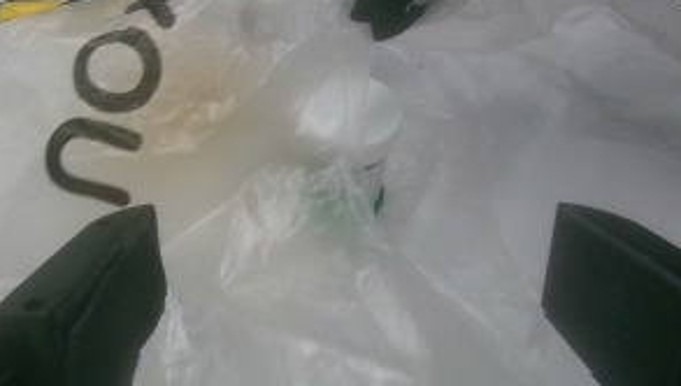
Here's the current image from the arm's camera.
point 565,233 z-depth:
0.09 m
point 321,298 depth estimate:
0.20 m
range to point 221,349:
0.18 m
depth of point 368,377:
0.18 m
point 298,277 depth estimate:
0.20 m
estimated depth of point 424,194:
0.24 m
